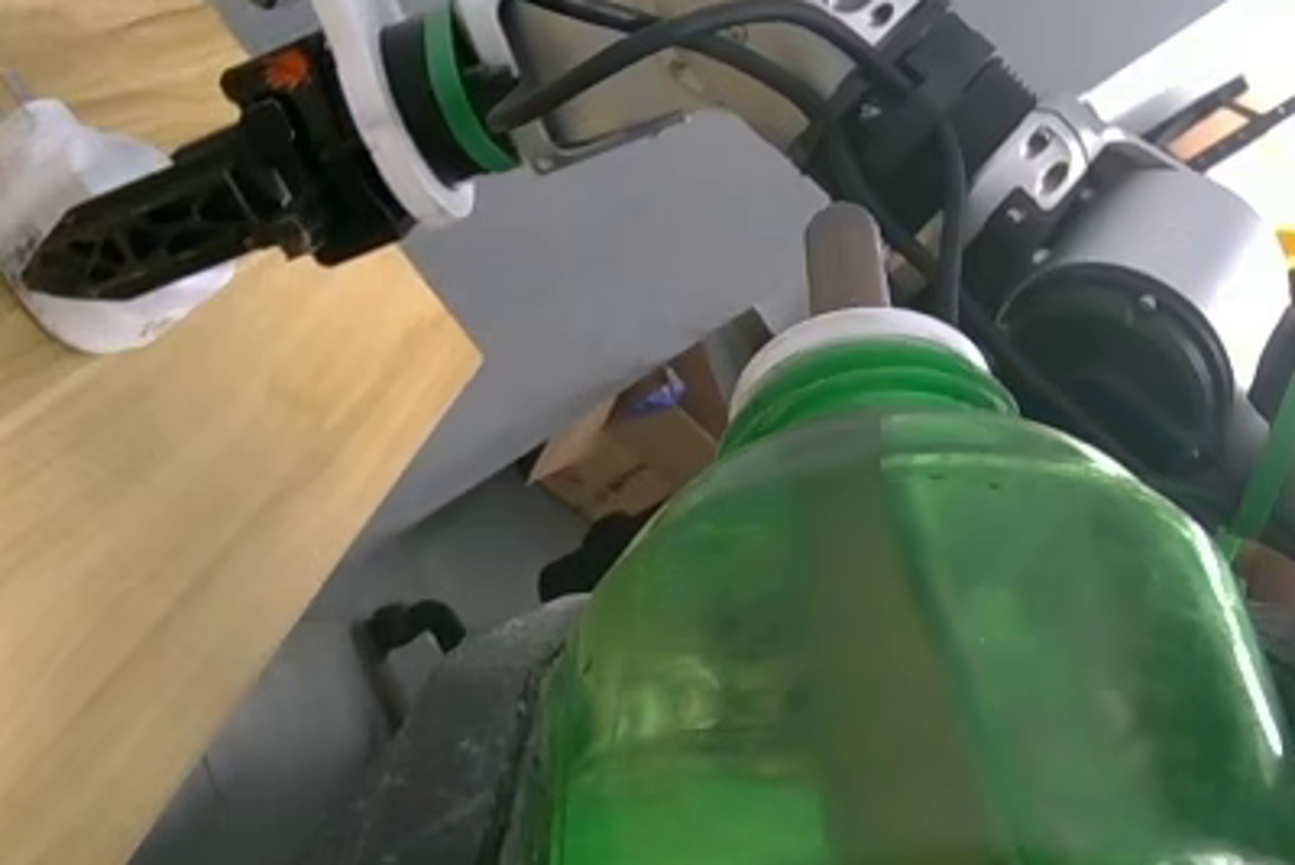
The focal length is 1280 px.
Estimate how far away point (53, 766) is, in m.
0.300
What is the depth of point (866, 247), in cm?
12.2
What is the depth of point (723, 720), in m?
0.065
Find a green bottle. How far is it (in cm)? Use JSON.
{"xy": [946, 856], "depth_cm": 5.8}
